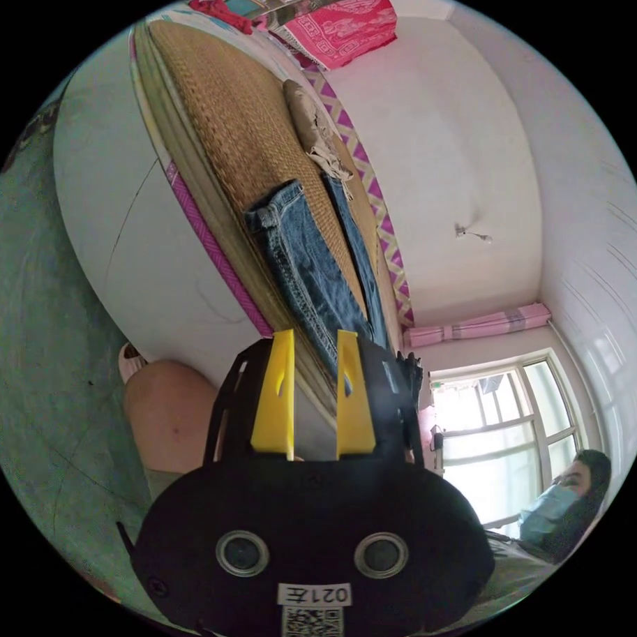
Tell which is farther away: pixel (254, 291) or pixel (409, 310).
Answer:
pixel (409, 310)
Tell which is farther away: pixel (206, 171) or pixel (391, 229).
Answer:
pixel (391, 229)
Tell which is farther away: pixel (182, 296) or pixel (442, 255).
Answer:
pixel (442, 255)
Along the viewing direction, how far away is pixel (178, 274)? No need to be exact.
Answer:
about 34 centimetres
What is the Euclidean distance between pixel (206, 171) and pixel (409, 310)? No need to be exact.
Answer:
about 359 centimetres
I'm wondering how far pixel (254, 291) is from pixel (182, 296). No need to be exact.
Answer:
about 19 centimetres
